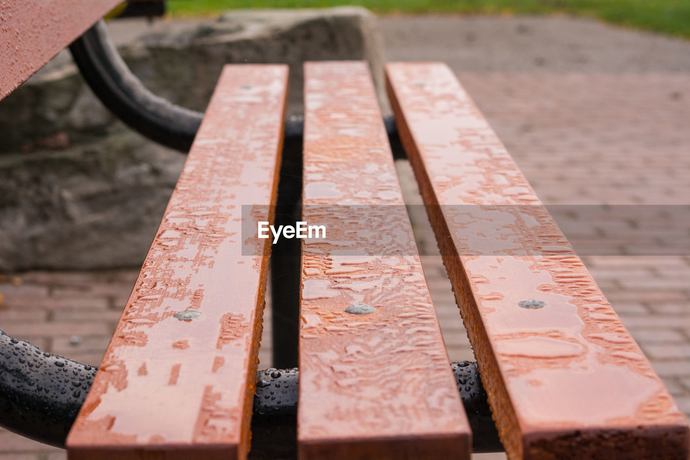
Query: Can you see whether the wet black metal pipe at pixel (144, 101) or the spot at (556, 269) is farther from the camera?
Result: wet black metal pipe at pixel (144, 101)
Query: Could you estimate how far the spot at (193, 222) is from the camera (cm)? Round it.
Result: 113
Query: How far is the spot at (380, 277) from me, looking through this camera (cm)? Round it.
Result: 103
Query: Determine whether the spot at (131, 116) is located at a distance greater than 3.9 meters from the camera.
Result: No.
